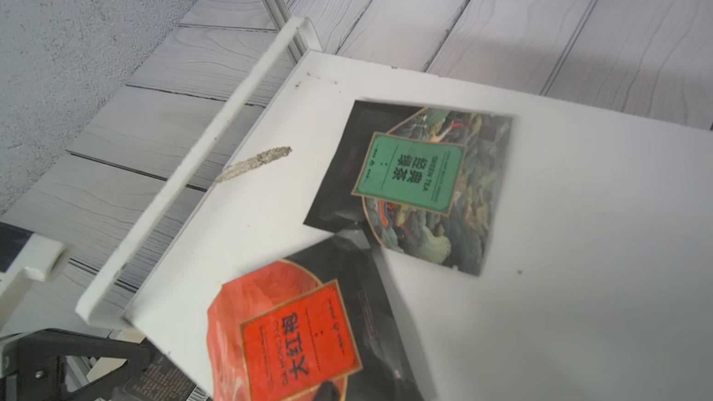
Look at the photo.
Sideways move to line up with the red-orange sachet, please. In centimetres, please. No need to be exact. Close to 4 cm to the left.
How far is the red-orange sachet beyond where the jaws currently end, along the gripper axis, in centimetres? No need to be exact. 3 cm from the fingertips.
